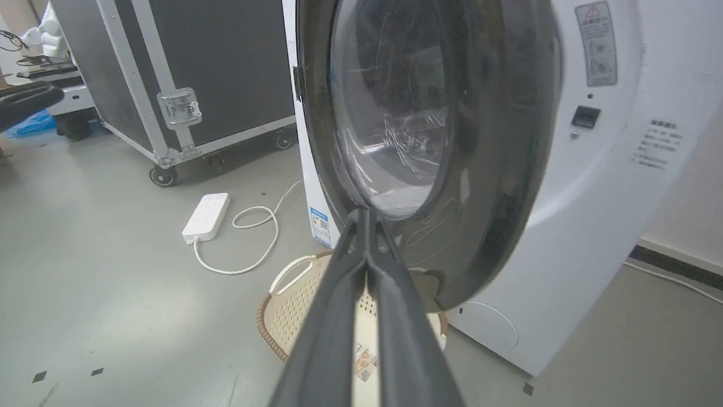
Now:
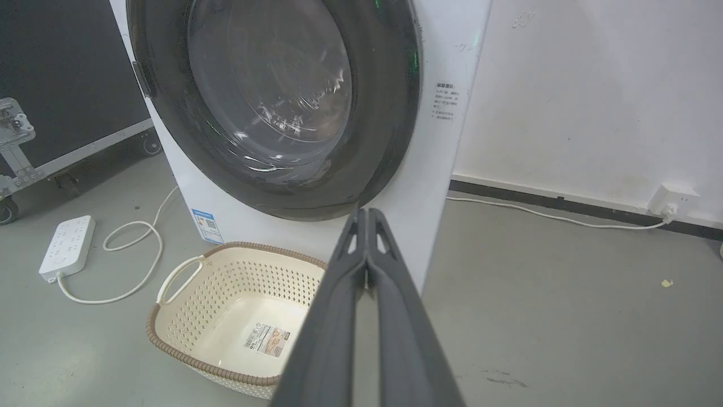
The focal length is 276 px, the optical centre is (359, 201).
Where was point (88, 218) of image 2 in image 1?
[226, 195]
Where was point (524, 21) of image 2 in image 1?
out of view
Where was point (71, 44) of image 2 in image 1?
[240, 48]
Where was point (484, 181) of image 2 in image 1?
[641, 239]
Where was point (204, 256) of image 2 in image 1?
[316, 257]
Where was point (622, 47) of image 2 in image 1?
out of view
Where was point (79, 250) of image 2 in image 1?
[214, 222]
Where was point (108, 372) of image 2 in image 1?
[215, 339]
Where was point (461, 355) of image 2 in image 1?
out of view
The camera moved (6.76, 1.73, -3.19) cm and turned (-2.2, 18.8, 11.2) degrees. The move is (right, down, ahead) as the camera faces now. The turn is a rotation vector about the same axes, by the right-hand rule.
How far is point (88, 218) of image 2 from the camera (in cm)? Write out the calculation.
Same point in image 1: (226, 195)
Lens distortion: too large to triangulate
Estimated depth: about 86.7 cm
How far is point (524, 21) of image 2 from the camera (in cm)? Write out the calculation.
Same point in image 1: out of view, so can't triangulate
Estimated depth: about 70.6 cm
